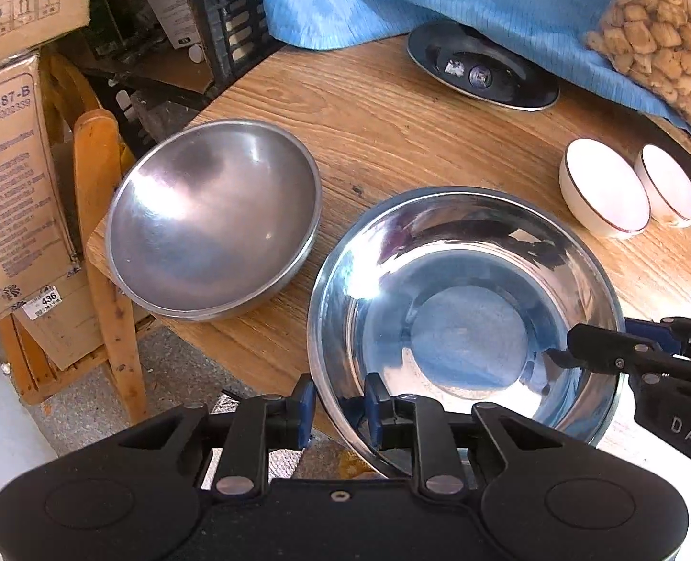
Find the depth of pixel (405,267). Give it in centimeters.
18.9

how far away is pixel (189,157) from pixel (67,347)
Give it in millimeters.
475

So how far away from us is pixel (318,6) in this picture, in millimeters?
270

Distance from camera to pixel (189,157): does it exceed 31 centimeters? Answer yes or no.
No.

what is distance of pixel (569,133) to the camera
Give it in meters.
0.277

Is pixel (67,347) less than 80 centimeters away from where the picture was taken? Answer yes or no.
Yes.

